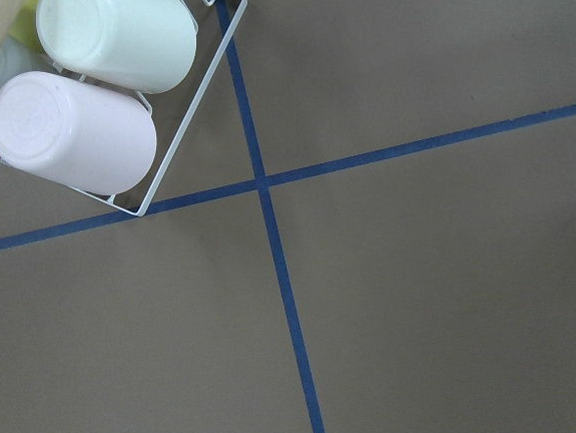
How far off is pixel (204, 358) from whoever took this picture? Answer in a sentence.
It's 0.407 metres away.

Looking at this photo, what's the depth of pixel (369, 82)? Answer in a sentence.
I'd estimate 0.426 metres.

I'd like the distance from the camera to pixel (301, 152). Tell me briefly.
0.421 metres.

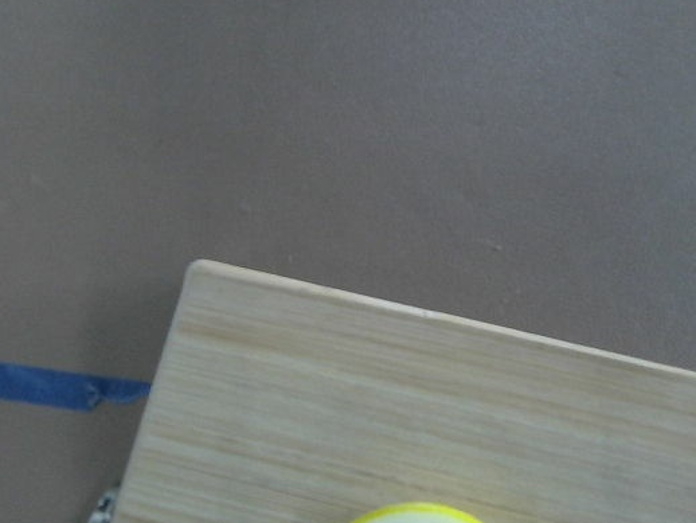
How far off is pixel (645, 452) from whoever took this picture? Answer in a sentence.
It's 0.152 metres away.

Looking at this photo, what's the depth of pixel (294, 440)? Answer in a sentence.
I'd estimate 0.157 metres.

I'd like the distance from the camera to pixel (159, 19). Tell me briefly.
0.203 metres.

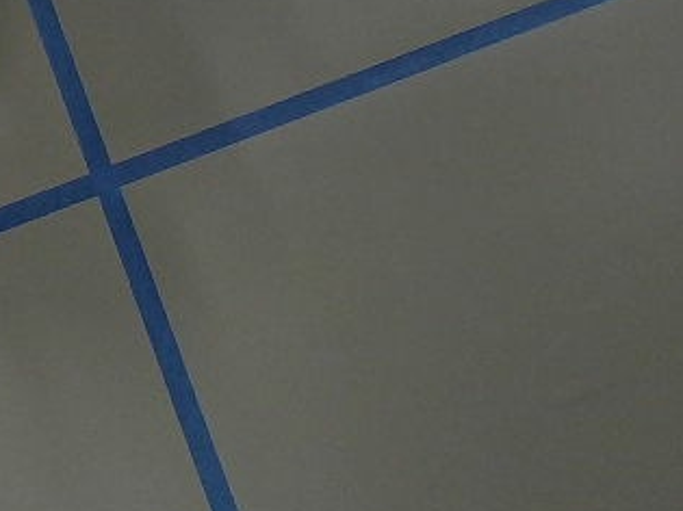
How far off is pixel (142, 169) from whoever took this picture? Answer in a sentence.
It's 0.416 metres away.

Looking at this photo, what's the depth of pixel (356, 230)? Answer in a sentence.
I'd estimate 0.420 metres.

I'd like the distance from the camera to pixel (267, 193). Tell me briefly.
0.418 metres.

